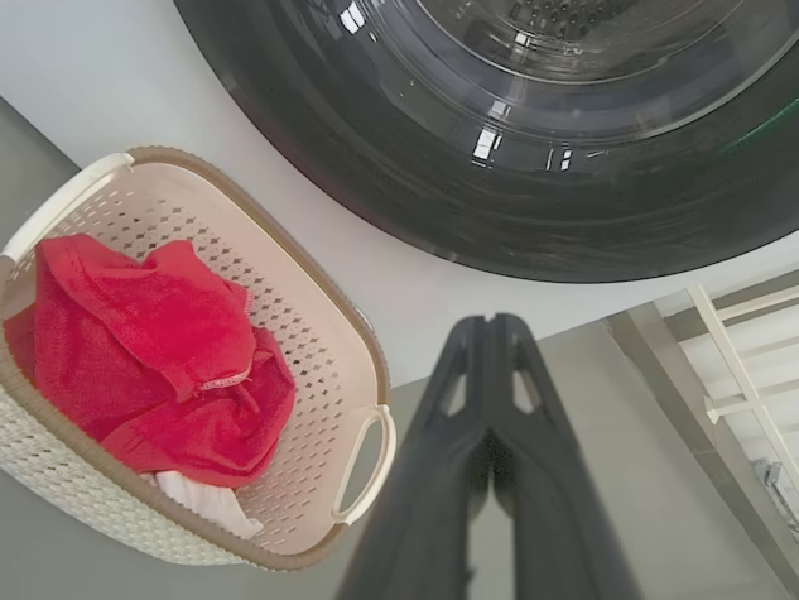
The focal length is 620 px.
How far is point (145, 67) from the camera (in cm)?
42.0
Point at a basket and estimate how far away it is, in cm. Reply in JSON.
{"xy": [149, 197], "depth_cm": 44.5}
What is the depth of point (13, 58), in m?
0.429
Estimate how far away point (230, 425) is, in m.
0.426
